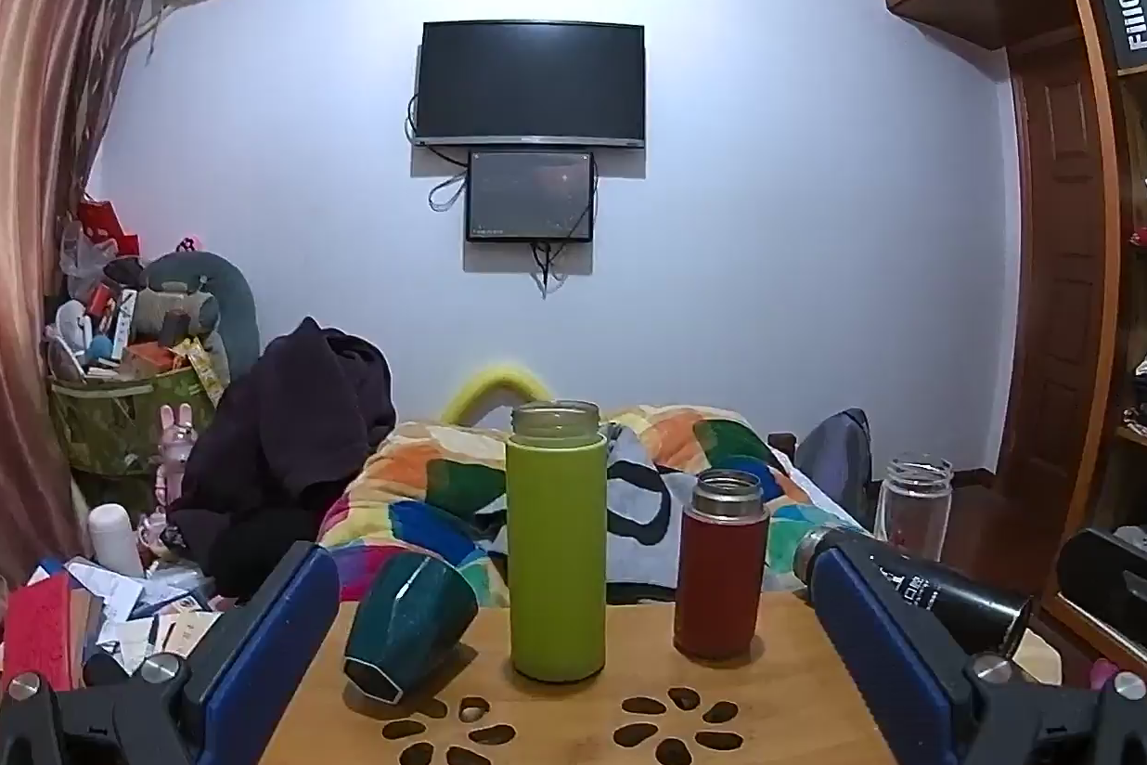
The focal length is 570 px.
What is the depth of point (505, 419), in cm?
193.0
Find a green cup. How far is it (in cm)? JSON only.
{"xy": [415, 612], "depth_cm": 32.7}
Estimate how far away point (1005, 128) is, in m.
1.89
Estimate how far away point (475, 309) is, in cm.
186.5
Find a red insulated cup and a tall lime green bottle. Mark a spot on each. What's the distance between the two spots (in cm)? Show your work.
Red insulated cup: pixel (724, 532), depth ≈ 35.8 cm
Tall lime green bottle: pixel (554, 448), depth ≈ 32.9 cm
Difference across the image ≈ 12.5 cm
Depth difference = 35.8 - 32.9 = 2.9 cm
Total distance = √(difference across the image² + depth difference²) = √(12.5² + 2.9²) = 12.8 cm
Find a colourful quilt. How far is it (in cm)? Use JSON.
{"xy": [419, 495], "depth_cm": 86.9}
